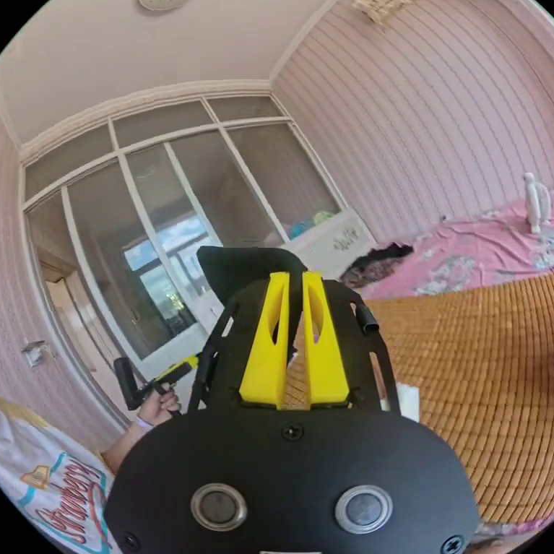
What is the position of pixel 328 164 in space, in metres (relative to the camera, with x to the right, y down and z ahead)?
(0.687, -1.552, 2.476)

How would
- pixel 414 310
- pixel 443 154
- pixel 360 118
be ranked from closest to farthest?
pixel 414 310
pixel 443 154
pixel 360 118

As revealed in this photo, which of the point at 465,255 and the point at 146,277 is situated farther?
the point at 146,277

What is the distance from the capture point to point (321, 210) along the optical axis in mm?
2559

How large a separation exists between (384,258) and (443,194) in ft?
3.481

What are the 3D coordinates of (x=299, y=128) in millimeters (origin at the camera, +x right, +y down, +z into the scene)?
(287, -2127, 2446)

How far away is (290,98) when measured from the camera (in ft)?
7.338

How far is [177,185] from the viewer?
5.924 ft

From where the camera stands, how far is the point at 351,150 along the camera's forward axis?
2.119m

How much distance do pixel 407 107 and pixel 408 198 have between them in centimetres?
104.7

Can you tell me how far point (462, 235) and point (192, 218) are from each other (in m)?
2.483

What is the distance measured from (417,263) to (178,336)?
6.830 ft

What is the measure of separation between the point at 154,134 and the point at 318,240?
2181 mm

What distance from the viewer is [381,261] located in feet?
5.462

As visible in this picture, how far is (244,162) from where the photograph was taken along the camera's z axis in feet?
7.064

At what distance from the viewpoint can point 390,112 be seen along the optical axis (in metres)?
1.510

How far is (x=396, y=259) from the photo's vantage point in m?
1.628

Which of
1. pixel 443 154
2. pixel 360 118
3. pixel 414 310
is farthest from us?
pixel 360 118

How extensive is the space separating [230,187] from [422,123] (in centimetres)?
218.0

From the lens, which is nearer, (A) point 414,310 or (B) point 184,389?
(A) point 414,310

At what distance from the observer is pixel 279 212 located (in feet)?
7.537

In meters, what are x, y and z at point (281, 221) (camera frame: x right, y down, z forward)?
(0.045, -0.637, 2.271)

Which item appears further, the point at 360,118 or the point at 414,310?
the point at 360,118
